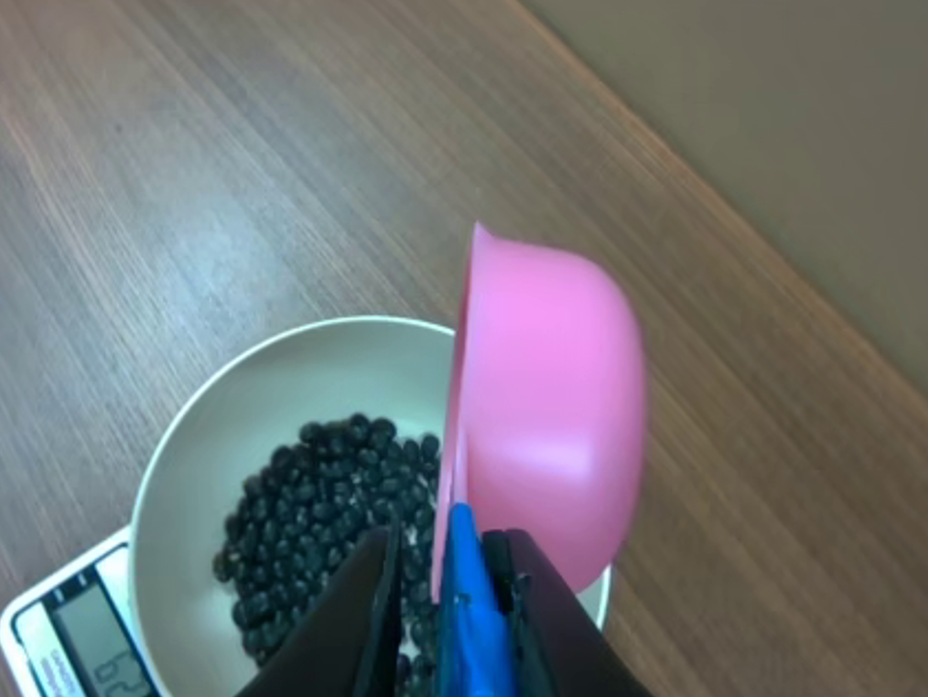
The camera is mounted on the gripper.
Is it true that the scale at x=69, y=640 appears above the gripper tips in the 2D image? no
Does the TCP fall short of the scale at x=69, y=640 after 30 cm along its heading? no
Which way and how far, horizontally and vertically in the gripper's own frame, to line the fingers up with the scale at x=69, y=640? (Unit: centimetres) left by 16.0, down by 18.0
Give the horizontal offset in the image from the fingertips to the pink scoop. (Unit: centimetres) right by 1.1
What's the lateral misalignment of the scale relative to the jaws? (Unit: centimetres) left by 16.0
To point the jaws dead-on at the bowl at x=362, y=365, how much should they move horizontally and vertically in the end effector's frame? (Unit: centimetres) left by 4.0, down by 8.4
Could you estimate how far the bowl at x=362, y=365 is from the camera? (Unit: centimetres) 31.1
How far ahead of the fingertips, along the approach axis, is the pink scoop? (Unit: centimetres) 2.2
